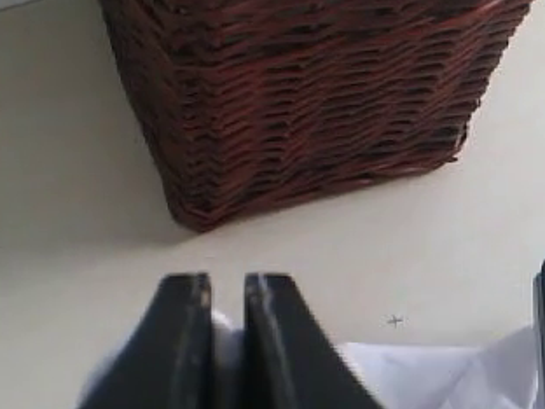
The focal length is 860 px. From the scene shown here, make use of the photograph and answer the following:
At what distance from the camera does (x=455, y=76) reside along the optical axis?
0.533m

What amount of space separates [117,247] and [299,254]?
0.128m

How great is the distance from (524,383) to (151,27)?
30.3 cm

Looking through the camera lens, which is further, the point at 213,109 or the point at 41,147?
the point at 41,147

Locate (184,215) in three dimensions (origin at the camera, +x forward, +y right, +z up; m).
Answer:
(0.601, -0.062, -0.008)

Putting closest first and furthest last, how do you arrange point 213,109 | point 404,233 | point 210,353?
1. point 210,353
2. point 213,109
3. point 404,233

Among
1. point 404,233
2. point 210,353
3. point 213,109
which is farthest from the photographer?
point 404,233

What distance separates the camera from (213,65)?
419 millimetres

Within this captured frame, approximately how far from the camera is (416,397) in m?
0.550

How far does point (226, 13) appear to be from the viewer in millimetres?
383

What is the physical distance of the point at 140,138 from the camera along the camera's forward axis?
660mm

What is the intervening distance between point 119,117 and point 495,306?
0.310 metres

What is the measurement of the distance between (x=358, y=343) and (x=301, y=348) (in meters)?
0.492

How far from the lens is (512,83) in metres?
0.707

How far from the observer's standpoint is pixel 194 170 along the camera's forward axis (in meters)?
0.529

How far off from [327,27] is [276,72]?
0.126 feet

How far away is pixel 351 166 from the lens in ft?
1.997

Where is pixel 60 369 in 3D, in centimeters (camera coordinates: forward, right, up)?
(56.0, -13.6, -10.5)

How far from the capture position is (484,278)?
0.611 m

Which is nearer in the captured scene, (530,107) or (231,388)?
(231,388)

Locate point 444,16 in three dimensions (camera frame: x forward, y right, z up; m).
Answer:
(0.461, 0.093, 0.101)

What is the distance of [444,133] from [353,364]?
173 mm

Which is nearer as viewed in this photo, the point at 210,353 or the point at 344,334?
the point at 210,353
